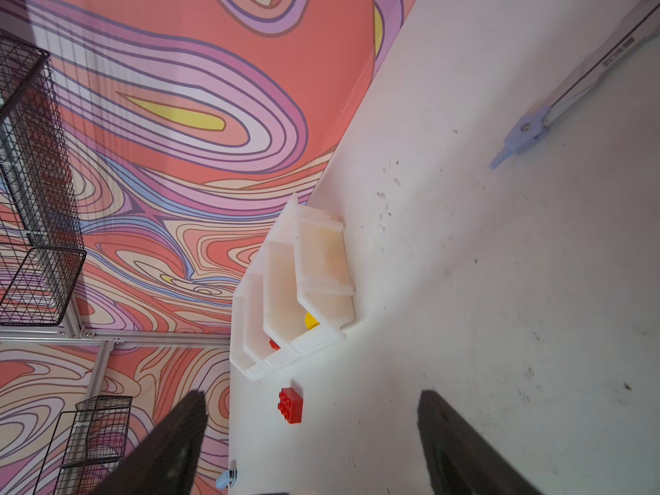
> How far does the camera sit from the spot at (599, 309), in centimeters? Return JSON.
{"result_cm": 16.1}
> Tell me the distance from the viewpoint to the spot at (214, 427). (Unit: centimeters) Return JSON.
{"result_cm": 83.7}
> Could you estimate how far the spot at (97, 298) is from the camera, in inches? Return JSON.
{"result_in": 28.1}
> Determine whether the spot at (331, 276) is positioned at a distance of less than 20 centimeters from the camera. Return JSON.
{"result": false}
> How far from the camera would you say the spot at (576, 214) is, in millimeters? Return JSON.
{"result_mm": 176}
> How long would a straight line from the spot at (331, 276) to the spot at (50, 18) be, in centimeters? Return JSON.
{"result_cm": 44.9}
